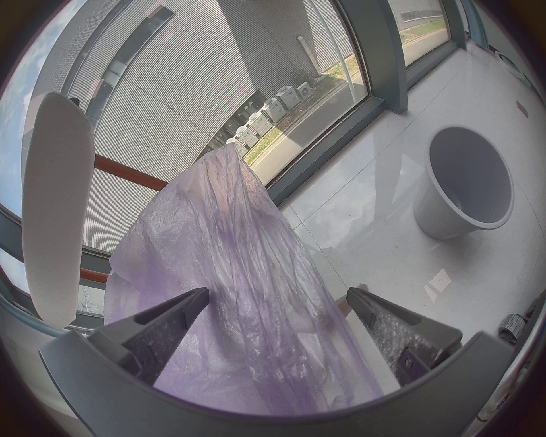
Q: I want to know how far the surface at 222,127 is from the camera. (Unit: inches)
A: Roughly 17 in from the viewpoint.
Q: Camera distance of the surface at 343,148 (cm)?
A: 55 cm, roughly.
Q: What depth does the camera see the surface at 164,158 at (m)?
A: 0.41 m from the camera.
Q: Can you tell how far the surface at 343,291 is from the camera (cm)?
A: Looks like 41 cm.
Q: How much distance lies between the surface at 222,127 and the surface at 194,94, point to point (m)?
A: roughly 0.14 m
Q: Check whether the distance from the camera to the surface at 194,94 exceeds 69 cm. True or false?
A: false
